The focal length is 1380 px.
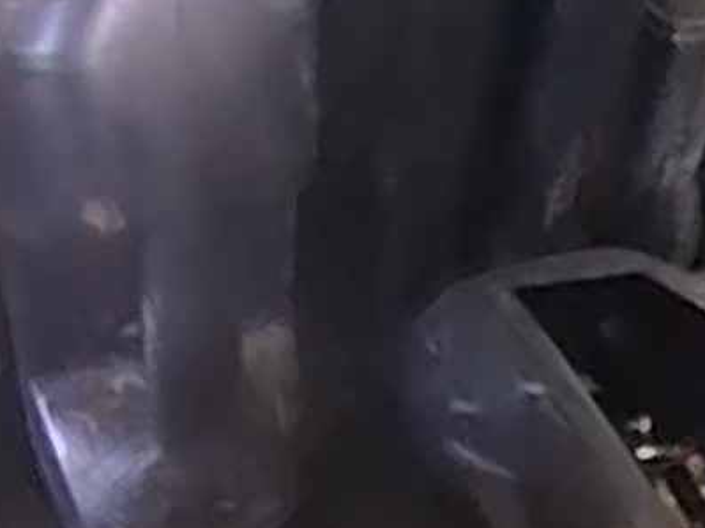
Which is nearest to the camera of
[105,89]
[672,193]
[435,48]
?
[105,89]

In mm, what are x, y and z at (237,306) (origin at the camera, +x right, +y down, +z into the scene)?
(-47, 17, 562)

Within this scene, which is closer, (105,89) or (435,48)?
(105,89)

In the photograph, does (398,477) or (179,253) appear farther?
(398,477)

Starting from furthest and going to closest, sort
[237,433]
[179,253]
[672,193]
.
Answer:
[672,193] > [237,433] > [179,253]

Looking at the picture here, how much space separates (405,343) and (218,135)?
0.19 meters

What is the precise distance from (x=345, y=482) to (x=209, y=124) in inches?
9.58

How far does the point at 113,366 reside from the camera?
0.60m

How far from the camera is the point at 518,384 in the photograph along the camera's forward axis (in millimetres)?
587

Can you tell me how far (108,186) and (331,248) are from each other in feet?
0.57

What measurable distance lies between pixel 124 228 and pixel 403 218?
0.584 feet

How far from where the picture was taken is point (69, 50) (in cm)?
44.8

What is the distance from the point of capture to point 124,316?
57.2 centimetres

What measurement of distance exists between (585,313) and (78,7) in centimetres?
29.5

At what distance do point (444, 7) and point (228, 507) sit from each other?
23.2cm

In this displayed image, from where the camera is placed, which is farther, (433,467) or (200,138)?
(433,467)

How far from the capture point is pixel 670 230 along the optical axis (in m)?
0.71

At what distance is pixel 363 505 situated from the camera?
0.65 m

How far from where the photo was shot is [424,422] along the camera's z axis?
623mm

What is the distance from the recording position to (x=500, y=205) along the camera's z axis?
63.7cm

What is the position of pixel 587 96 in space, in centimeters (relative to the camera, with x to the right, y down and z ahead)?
(10.5, -7.5, 61.2)

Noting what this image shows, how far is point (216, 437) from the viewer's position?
60.3cm

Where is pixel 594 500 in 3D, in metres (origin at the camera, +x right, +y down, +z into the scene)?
(0.094, 0.091, 0.546)
